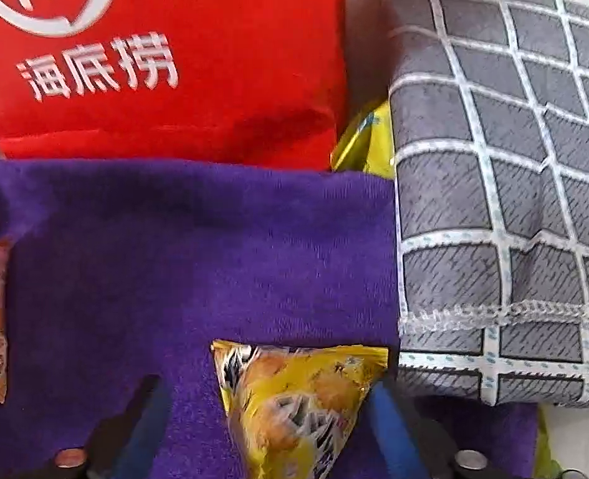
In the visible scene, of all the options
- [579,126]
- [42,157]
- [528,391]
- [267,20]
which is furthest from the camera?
[42,157]

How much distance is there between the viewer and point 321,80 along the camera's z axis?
0.15 m

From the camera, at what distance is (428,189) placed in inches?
5.44

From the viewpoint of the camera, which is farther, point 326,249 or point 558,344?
point 326,249

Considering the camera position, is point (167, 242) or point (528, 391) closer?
point (528, 391)

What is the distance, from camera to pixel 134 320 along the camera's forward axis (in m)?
0.17

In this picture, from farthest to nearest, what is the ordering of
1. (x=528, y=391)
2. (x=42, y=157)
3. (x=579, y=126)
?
(x=42, y=157) > (x=579, y=126) > (x=528, y=391)

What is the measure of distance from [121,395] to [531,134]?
0.22m

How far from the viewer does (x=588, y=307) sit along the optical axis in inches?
4.37

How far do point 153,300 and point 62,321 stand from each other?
5.4 cm

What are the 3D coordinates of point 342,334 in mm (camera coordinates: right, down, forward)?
(21, 40, 160)

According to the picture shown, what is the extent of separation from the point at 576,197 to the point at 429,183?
0.07 metres

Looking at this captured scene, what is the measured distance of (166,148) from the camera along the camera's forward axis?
0.609 feet

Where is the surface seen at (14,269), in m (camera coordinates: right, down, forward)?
(-0.171, 0.013, 0.190)

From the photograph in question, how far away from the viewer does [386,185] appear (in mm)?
164

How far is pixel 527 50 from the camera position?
6.61 inches

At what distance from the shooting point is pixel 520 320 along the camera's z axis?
11.0 cm

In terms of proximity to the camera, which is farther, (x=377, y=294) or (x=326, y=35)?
(x=377, y=294)

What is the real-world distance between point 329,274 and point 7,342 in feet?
0.58

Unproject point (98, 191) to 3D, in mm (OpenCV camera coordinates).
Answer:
(-107, -29, 192)

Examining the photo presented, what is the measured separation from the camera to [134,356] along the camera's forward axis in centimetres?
16.0

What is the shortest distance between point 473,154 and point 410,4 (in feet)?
0.36

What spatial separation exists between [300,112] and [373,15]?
0.11 m
